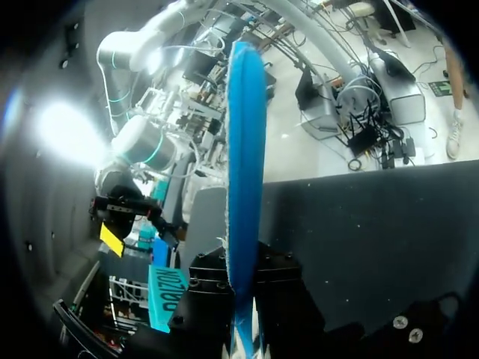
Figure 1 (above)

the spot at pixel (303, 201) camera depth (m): 0.22
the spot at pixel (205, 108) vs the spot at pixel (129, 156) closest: spot at pixel (129, 156)
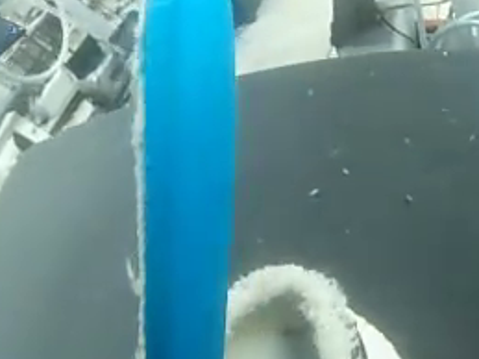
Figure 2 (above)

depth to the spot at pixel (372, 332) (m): 0.13
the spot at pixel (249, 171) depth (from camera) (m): 0.23
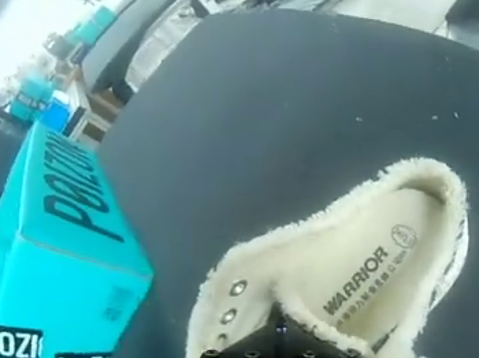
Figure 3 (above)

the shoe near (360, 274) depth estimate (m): 0.14
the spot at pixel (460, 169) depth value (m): 0.16
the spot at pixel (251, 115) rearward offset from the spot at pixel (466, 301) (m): 0.19
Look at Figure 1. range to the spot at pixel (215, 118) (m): 2.00
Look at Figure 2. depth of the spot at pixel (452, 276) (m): 0.13
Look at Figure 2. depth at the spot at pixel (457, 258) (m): 0.13
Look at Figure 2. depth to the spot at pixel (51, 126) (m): 2.87
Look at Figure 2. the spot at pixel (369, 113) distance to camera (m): 0.20
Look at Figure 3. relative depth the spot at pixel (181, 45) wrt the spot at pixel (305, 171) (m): 0.31
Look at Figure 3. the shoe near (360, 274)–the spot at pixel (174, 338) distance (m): 0.19
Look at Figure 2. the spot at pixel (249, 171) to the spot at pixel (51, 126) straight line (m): 3.06
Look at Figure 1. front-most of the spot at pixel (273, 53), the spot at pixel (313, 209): spot at pixel (313, 209)
